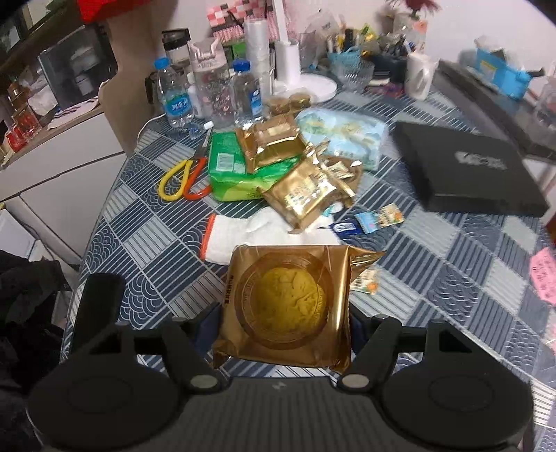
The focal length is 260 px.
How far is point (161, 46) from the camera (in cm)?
64.2
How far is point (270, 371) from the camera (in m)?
0.248
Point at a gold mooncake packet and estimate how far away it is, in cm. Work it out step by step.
Position in the image: (284, 306)
Endpoints: (295, 365), (300, 245)
Size in the image = sqrt((300 - 295)^2 + (365 - 245)^2) = 120 px
True size ≈ 6.4 cm
Distance from the camera = focal length * true size / size in the image = 260 * 6.4 / 120 = 13.9 cm
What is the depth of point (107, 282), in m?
0.311
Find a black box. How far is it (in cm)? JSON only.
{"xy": [460, 171], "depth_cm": 34.2}
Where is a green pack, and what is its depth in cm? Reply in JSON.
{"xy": [230, 182], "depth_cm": 33.8}
